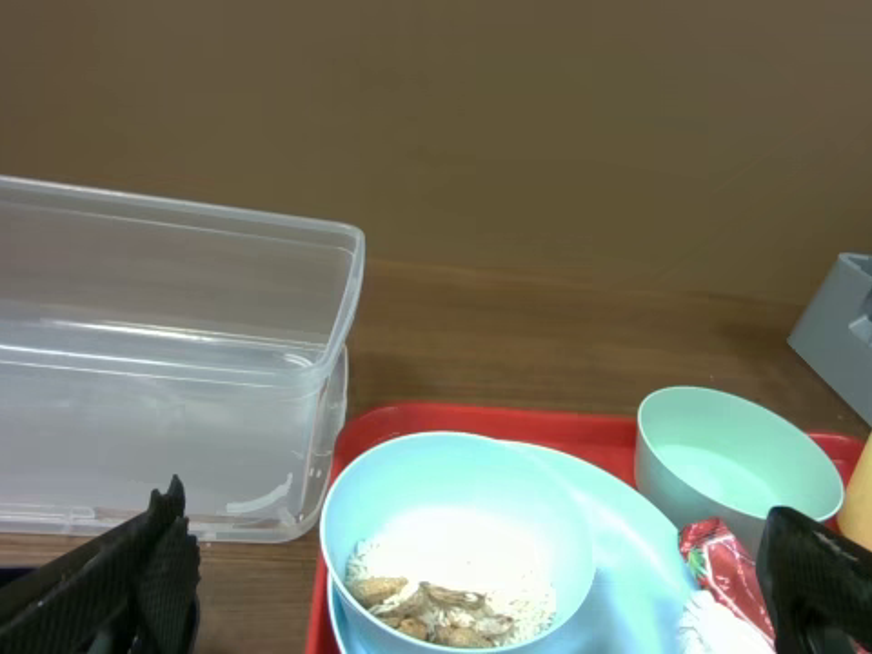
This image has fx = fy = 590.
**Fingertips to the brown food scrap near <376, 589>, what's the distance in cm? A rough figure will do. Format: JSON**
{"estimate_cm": 18}

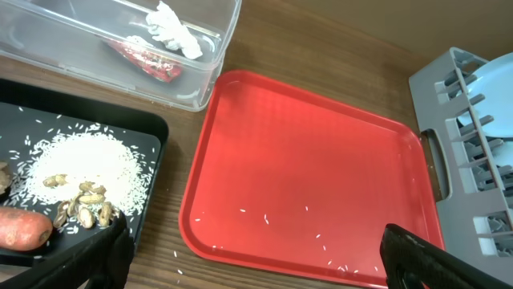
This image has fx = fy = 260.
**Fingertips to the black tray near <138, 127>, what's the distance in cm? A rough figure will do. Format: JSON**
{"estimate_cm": 30}

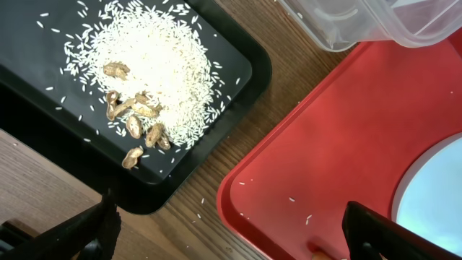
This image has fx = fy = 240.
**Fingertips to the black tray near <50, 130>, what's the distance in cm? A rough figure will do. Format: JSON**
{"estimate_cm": 21}

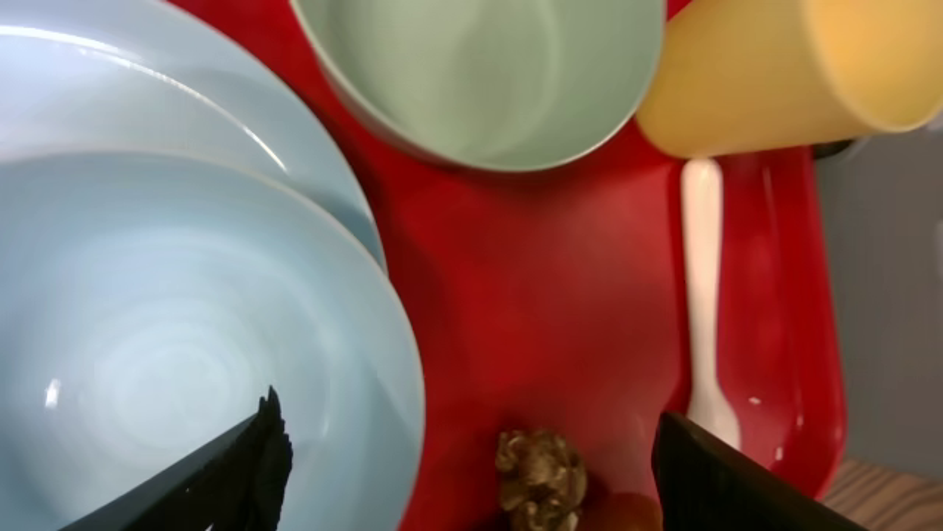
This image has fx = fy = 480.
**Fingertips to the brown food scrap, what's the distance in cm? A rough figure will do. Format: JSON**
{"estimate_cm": 8}

